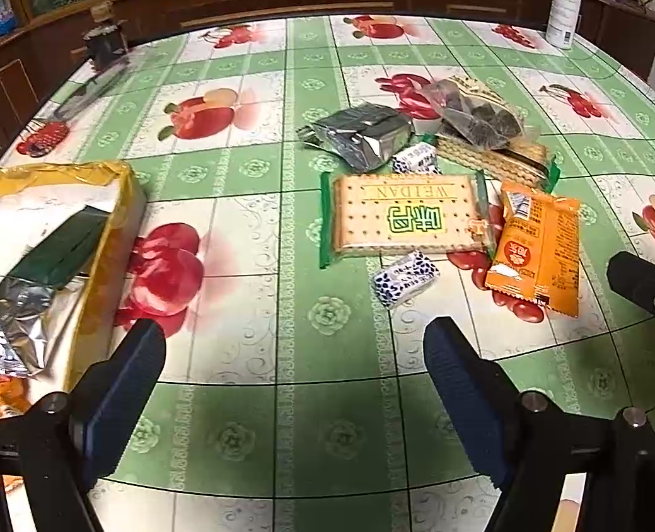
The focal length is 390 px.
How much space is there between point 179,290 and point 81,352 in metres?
0.073

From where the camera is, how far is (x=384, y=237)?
21.7cm

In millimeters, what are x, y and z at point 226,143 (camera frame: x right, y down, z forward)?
(-83, -100, 301)

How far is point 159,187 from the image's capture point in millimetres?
273

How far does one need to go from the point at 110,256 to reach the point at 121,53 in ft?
1.238

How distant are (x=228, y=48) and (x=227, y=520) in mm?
487

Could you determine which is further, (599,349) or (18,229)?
(18,229)

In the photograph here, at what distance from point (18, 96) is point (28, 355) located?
1350mm

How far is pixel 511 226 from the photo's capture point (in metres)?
0.221

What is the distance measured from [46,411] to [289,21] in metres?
0.537

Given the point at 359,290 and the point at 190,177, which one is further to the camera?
the point at 190,177

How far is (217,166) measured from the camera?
0.285 m

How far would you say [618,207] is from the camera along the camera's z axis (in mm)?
251

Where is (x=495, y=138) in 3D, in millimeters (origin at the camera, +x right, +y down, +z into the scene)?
(118, -83, 240)

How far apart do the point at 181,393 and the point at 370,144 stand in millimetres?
194

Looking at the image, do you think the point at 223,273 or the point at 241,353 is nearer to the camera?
the point at 241,353

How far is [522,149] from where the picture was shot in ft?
0.865

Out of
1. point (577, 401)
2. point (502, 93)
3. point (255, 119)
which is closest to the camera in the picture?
point (577, 401)

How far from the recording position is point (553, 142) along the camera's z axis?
300 millimetres

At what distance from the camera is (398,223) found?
218 millimetres

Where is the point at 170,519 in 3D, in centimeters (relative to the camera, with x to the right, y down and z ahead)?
(-6.9, 12.3, 14.4)

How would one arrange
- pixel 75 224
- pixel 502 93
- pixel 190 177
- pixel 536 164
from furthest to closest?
pixel 502 93, pixel 190 177, pixel 536 164, pixel 75 224

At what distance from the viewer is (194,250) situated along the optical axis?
23.7 centimetres
